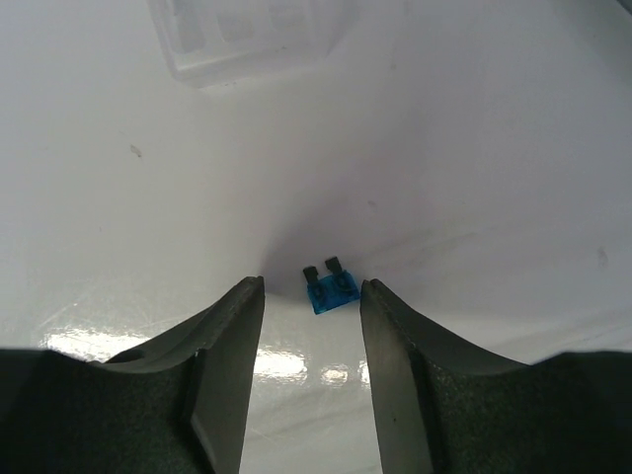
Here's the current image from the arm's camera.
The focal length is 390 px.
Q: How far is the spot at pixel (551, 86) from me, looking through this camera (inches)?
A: 5.2
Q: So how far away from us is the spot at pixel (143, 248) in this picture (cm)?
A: 15.1
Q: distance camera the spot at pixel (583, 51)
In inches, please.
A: 5.0
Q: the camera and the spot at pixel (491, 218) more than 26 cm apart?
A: No.
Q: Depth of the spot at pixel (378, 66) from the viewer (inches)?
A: 5.2
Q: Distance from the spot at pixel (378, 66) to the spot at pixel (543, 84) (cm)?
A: 5.7
